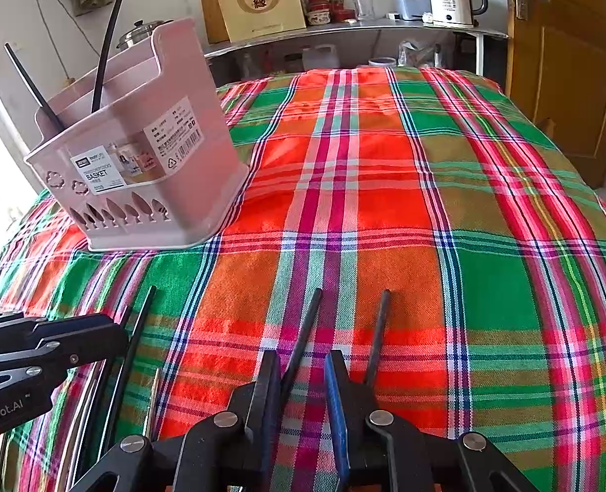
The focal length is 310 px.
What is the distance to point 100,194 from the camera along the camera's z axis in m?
0.18

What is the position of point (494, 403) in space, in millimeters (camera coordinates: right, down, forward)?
(78, 61, 93)

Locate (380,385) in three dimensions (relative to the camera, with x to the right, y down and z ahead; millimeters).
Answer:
(32, 56, 112)

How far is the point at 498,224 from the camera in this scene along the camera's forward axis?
0.15 m

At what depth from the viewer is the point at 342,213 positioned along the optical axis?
18.3 centimetres

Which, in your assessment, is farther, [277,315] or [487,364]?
[277,315]

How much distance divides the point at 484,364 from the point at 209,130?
8.32 inches

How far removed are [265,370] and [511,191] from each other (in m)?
0.19

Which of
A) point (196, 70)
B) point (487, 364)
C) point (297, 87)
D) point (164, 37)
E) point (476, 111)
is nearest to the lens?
point (487, 364)

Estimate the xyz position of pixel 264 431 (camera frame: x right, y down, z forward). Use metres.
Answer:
(-0.010, 0.049, 0.070)

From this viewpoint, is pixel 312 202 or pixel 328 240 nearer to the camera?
pixel 328 240

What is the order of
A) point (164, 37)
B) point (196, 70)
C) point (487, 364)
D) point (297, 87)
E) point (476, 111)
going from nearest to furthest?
1. point (487, 364)
2. point (164, 37)
3. point (196, 70)
4. point (476, 111)
5. point (297, 87)

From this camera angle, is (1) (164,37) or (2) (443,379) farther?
(1) (164,37)

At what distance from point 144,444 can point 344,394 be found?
0.06m

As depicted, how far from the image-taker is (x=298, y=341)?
0.13 meters

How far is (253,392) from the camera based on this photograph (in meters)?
0.09

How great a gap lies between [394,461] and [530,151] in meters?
0.27

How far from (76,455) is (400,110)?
0.39m

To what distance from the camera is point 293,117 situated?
310 millimetres

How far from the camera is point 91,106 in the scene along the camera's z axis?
0.530ft

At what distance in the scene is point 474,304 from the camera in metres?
0.12

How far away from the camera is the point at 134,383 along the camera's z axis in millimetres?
132

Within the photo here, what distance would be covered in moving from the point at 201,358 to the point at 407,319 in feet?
0.33
